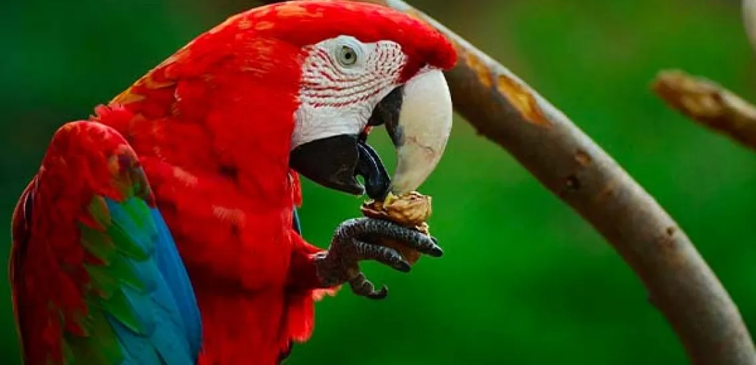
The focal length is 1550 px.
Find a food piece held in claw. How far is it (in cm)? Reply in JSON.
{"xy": [403, 216], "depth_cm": 80.3}
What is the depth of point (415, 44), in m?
0.796
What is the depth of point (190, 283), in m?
0.802
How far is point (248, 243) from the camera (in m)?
0.804
